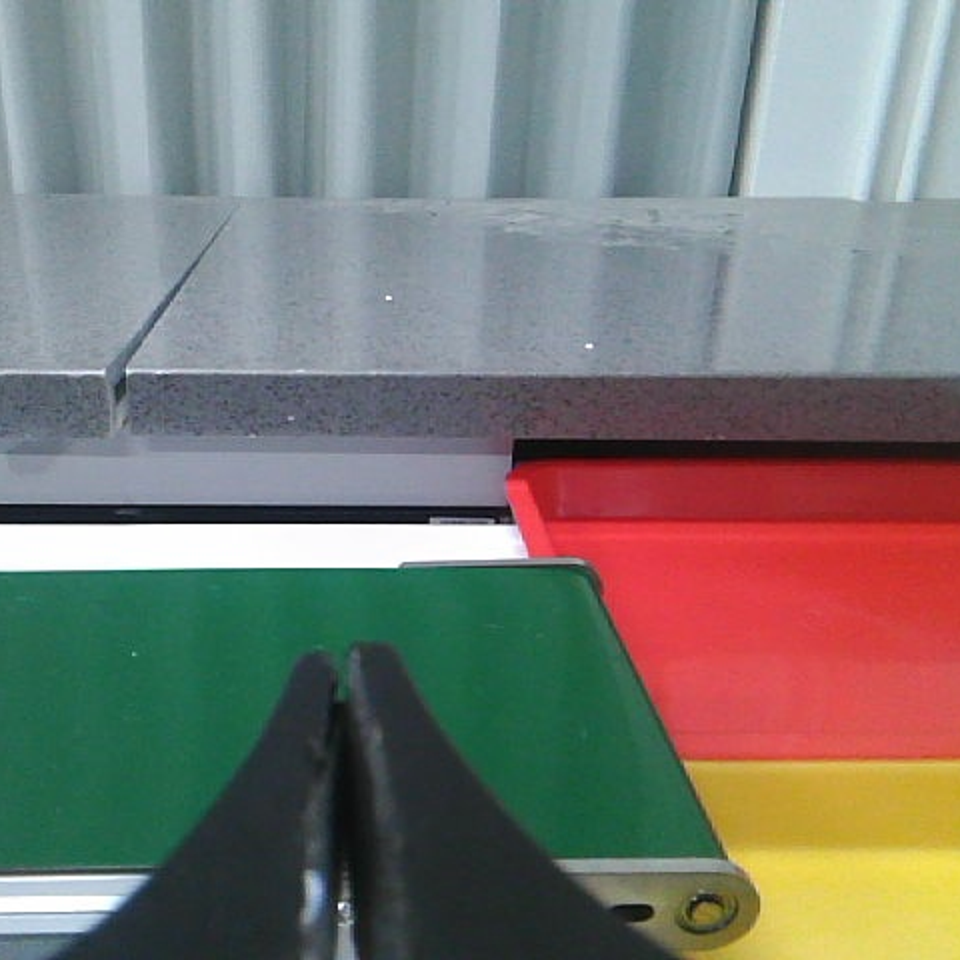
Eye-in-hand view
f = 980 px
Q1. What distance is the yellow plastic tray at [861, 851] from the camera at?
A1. about 0.339 m

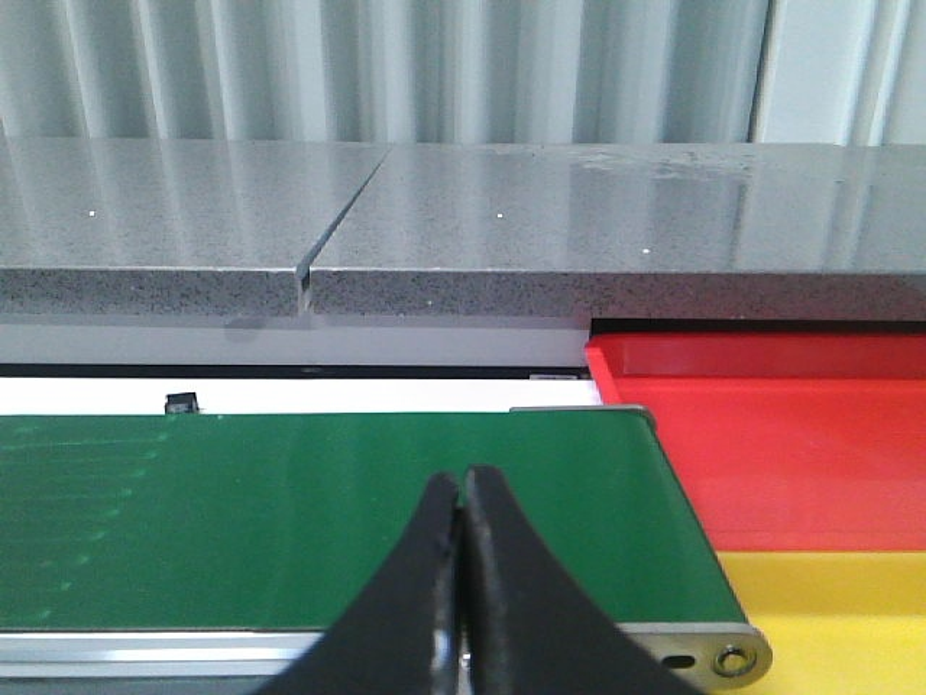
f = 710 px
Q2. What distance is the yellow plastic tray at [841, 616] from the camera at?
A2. about 0.337 m

